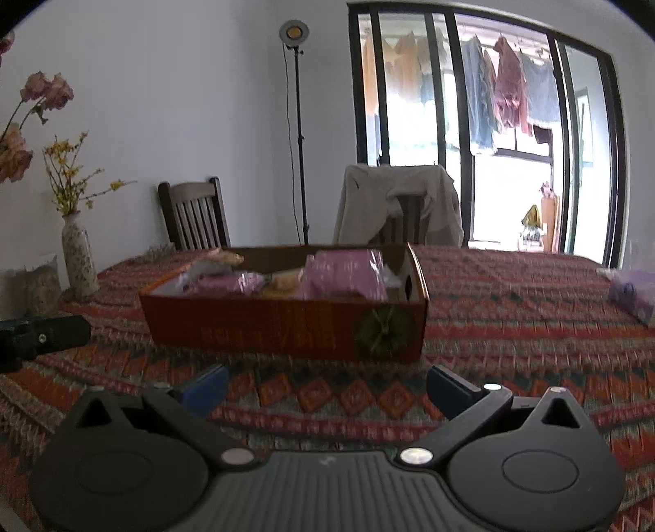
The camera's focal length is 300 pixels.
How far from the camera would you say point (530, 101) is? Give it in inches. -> 79.0 inches.
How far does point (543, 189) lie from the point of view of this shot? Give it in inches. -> 117.5 inches.
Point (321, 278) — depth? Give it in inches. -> 12.3 inches.
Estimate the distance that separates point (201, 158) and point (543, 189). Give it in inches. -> 151.2 inches.
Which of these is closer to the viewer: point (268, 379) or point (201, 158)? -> Point (268, 379).
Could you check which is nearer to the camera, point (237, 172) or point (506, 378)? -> Point (506, 378).
